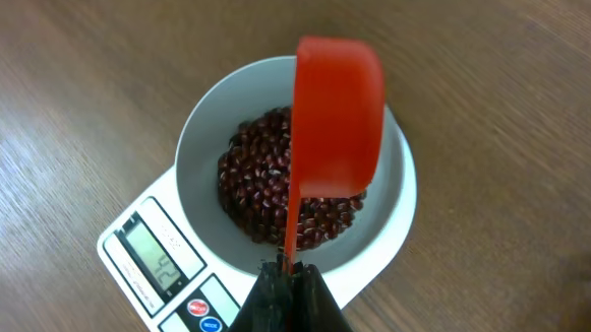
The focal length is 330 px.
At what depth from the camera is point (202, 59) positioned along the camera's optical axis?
0.289 meters

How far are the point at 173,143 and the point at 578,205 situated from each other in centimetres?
30.9

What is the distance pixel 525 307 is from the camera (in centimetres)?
22.2

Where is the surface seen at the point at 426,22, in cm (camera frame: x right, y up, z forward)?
(11.1, 12.1, 27.6)

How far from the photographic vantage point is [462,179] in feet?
0.802

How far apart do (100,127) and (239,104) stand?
0.517 ft

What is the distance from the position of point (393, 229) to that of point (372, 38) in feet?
0.542

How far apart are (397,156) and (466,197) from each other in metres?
0.105

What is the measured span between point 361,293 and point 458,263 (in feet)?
0.234

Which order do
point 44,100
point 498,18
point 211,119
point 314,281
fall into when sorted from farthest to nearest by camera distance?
point 44,100 → point 498,18 → point 211,119 → point 314,281

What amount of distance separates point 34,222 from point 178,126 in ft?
0.469

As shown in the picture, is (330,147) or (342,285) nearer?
(330,147)

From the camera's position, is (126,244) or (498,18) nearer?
(126,244)

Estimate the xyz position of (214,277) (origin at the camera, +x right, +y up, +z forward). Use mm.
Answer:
(-55, -76, 226)

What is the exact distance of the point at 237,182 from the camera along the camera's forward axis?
0.209 meters

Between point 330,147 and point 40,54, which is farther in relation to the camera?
point 40,54

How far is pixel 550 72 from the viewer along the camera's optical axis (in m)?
0.256

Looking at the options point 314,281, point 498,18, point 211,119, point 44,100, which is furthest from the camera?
point 44,100

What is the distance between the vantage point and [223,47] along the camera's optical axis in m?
0.290

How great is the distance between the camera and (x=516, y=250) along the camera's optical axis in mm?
230

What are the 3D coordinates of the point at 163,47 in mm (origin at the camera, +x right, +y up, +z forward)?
(-120, 108, 296)

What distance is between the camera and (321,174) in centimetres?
9.9

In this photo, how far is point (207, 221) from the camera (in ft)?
0.597
